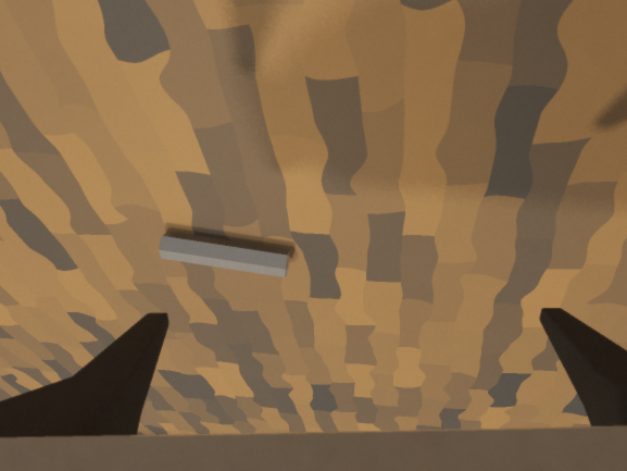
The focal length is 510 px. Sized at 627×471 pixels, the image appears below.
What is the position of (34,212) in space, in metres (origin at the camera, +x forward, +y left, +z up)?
(0.182, 0.098, 0.008)

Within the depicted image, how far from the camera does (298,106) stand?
0.131 meters

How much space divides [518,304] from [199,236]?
11.8 centimetres

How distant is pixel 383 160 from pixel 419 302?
0.073 metres

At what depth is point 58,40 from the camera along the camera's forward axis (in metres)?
0.126

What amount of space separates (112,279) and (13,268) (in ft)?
0.138

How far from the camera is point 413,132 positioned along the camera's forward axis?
13.2 centimetres

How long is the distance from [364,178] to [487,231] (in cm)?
4.3

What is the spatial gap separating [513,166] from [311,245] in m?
0.070

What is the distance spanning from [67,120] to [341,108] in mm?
78

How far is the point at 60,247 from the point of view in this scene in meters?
0.197

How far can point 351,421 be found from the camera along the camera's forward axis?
0.300 m

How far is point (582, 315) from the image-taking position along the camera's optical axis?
18.6 cm

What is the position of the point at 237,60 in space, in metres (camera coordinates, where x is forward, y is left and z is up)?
(0.123, 0.018, 0.042)

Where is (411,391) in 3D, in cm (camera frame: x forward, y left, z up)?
(25.6, -5.0, -7.9)

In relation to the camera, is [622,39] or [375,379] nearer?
[622,39]

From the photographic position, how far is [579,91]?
0.117 m

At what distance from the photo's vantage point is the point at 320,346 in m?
0.231

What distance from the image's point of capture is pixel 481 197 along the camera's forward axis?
0.147 m
